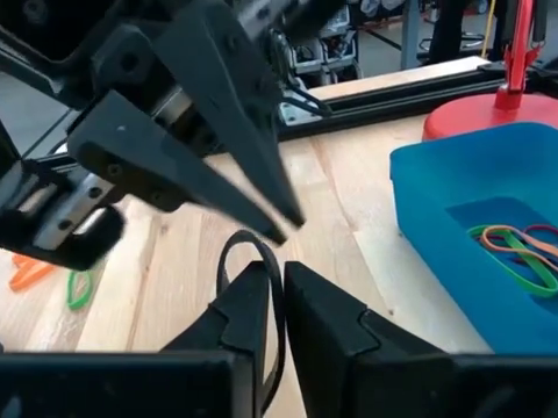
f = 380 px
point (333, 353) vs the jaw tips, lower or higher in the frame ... lower
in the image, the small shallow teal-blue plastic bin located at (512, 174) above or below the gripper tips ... above
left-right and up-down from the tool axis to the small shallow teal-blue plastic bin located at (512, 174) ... 22.7 centimeters right and 2.9 centimeters down
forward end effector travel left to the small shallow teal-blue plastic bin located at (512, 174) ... 21.9 centimeters
